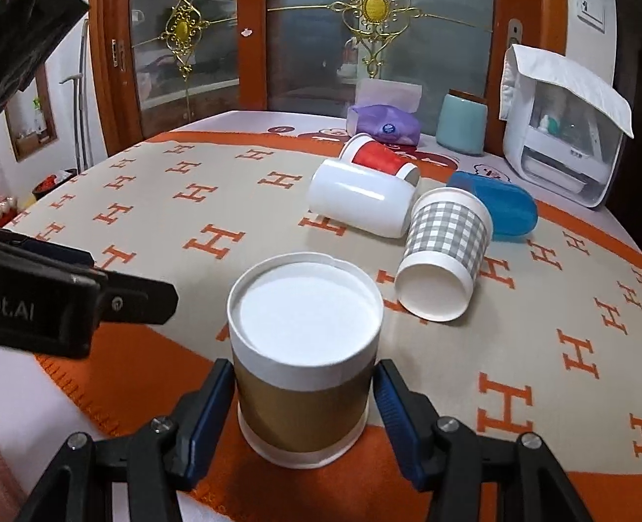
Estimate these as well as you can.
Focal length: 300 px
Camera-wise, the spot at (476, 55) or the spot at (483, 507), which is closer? the spot at (483, 507)
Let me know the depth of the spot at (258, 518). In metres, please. 0.100 metres
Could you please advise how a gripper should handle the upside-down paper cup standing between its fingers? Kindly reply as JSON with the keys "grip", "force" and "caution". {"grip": "close both fingers evenly on opposite sides of the cup", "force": "light", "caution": "paper walls can crumple if squeezed too hard"}
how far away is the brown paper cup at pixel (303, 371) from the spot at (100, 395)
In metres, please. 0.150 metres
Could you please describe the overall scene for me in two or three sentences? A black two-fingered gripper is reaching towards a table covered with a beige and orange cloth patterned with the letter H. One cup stands upside down between the fingers, while several others lie on their sides further back. Behind the table are wooden-framed glass doors with gold-coloured ornaments.
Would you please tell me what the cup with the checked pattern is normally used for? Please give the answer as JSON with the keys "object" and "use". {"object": "checked paper cup", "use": "holding drinks"}
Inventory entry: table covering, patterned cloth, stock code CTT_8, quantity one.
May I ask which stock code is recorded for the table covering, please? The stock code recorded for the table covering is CTT_8.
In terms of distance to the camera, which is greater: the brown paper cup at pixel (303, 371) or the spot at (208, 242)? the spot at (208, 242)
